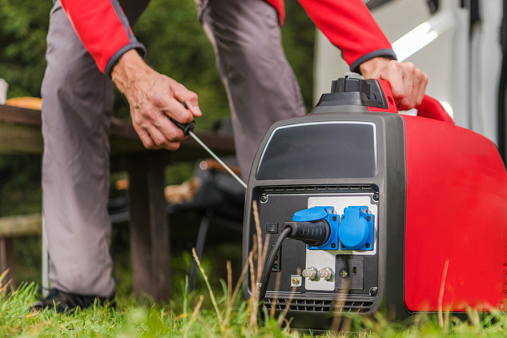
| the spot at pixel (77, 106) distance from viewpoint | 7.4 ft. |
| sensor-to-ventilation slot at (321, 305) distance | 5.6 ft. |
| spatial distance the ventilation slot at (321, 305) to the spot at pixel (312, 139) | 1.0 ft. |
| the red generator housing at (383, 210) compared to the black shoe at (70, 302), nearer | The red generator housing. |
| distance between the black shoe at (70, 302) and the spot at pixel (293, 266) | 2.2 ft. |
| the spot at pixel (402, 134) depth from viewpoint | 5.6 ft. |
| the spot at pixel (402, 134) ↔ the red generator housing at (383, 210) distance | 0.5 ft. |
